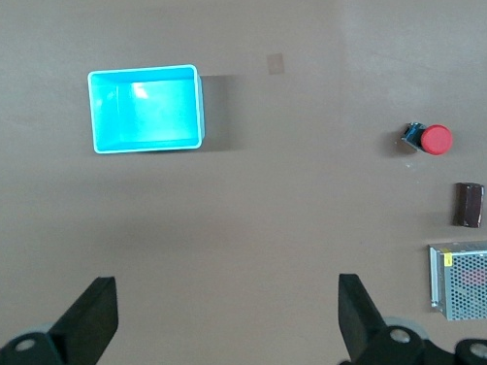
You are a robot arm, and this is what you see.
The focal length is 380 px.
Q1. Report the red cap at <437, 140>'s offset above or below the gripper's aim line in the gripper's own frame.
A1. Up: 0.037 meters.

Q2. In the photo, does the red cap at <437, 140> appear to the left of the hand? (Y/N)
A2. N.

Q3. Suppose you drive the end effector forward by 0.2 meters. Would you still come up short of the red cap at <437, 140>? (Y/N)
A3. Y.

